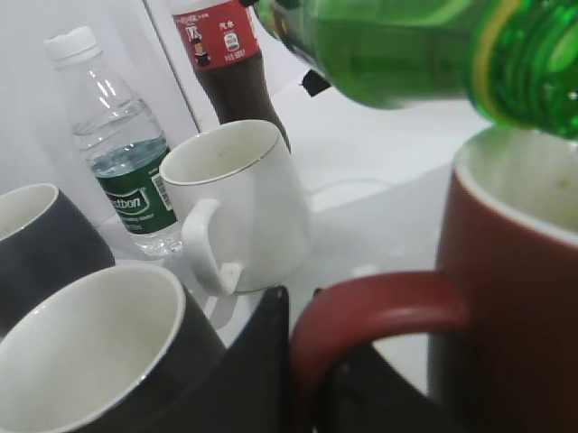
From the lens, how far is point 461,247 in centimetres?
7.4

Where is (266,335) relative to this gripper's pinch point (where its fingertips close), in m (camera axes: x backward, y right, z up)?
(0.030, -0.007, 0.004)

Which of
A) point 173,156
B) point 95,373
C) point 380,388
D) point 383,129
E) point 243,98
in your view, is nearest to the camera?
point 380,388

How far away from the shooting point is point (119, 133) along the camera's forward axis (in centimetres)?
30.8

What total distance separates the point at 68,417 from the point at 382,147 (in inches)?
12.13

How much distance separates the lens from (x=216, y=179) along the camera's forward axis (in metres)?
0.25

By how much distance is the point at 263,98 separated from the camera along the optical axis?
39.0cm

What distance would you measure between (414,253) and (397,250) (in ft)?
0.03

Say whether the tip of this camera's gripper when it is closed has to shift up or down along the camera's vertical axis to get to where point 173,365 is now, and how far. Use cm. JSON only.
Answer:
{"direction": "down", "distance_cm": 2.5}

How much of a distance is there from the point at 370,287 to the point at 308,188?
0.30 m

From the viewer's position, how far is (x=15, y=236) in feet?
0.87

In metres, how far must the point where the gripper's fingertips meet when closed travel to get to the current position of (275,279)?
0.17

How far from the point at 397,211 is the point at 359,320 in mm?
251

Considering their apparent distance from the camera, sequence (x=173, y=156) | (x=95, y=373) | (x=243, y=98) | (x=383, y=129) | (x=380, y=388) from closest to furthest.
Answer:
(x=380, y=388) < (x=95, y=373) < (x=173, y=156) < (x=243, y=98) < (x=383, y=129)

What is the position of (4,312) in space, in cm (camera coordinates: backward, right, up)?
(-27.3, -17.3, -6.8)

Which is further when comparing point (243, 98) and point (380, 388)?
point (243, 98)

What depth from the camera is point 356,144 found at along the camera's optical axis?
0.42 metres

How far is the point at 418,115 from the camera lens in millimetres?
434

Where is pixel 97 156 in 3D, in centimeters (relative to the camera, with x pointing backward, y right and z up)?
(-31.1, -13.4, 3.1)

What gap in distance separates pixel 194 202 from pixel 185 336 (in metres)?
0.11

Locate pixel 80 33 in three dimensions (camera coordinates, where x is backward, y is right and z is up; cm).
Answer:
(-28.4, -13.2, 10.6)

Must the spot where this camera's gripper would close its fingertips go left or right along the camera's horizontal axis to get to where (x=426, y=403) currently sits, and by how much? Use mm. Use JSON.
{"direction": "right", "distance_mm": 19}

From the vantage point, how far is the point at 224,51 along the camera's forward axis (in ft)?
1.16

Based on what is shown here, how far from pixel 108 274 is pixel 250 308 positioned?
102mm

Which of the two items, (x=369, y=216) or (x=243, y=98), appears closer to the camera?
(x=369, y=216)

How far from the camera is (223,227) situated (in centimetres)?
26.0

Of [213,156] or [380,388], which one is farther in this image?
[213,156]
